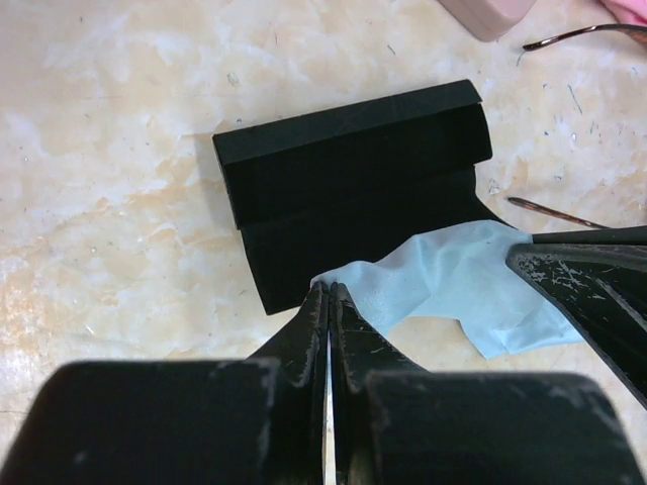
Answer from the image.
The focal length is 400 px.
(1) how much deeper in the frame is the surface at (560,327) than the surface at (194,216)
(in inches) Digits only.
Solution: 1.7
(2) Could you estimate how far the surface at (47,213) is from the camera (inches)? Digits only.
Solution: 8.1
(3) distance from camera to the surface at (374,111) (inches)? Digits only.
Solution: 8.8
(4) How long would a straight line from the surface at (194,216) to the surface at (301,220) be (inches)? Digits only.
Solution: 2.4
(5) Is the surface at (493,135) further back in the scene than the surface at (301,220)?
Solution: yes
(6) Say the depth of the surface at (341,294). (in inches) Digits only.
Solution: 5.2
